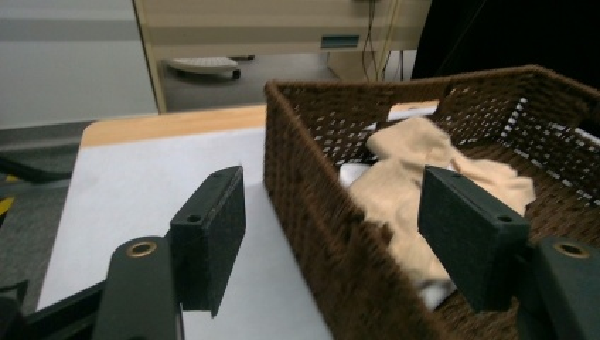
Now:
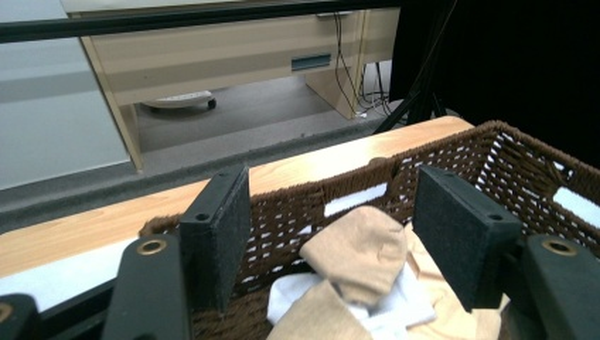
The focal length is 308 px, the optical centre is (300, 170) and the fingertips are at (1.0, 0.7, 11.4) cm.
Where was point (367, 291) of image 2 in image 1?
[421, 172]
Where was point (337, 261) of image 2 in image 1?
[397, 150]
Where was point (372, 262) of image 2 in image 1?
[423, 159]
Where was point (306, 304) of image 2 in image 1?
[376, 170]
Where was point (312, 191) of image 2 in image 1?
[385, 89]
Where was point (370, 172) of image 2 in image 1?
[429, 84]
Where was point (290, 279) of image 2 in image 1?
[354, 166]
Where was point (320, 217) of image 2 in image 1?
[385, 117]
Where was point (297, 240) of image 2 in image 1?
[364, 134]
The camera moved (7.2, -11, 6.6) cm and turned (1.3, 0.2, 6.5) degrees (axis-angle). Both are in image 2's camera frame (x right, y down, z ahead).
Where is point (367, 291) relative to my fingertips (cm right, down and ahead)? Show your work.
Match in image 1: (421, 172)
Lens distortion: small
With the camera's turn undone = (421, 172) rotated by (-1.3, -0.2, -6.5) degrees = (420, 165)
Disparity in y = 165 - 291 = -126 px
Pixels from centre = 165 - 170 = -5 px
Depth = (focal length · move down - pixels from centre · move ahead) / disparity = (308 · (-11) - (-5) · 6.6) / (-126) = (-3388 - (-33)) / (-126) = -3355 / (-126) = 26.6 cm
Right of the camera = (x - centre x) · depth / focal length = (367 - 300) · 26.6 / 308 = 5.8 cm
Down from the camera = (y - centre y) · depth / focal length = (291 - 170) · 26.6 / 308 = 10.5 cm
Offset = (right, down, depth) - fingertips = (5.8, 10.5, 26.6) - (1.0, 0.7, 11.4) = (4.8, 9.8, 15.2) cm
Between the fingers? no
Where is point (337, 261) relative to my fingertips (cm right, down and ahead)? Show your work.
Match in image 1: (397, 150)
Lens distortion: small
With the camera's turn undone = (397, 150) rotated by (-1.3, -0.2, -6.5) degrees = (393, 146)
Disparity in y = 146 - 261 = -115 px
Pixels from centre = 146 - 170 = -24 px
Depth = (focal length · move down - pixels from centre · move ahead) / disparity = (308 · (-11) - (-24) · 6.6) / (-115) = (-3388 - (-158.4)) / (-115) = -3229.6 / (-115) = 28.1 cm
Right of the camera = (x - centre x) · depth / focal length = (337 - 300) · 28.1 / 308 = 3.4 cm
Down from the camera = (y - centre y) · depth / focal length = (261 - 170) · 28.1 / 308 = 8.3 cm
Offset = (right, down, depth) - fingertips = (3.4, 8.3, 28.1) - (1.0, 0.7, 11.4) = (2.4, 7.6, 16.7) cm
Between the fingers? no
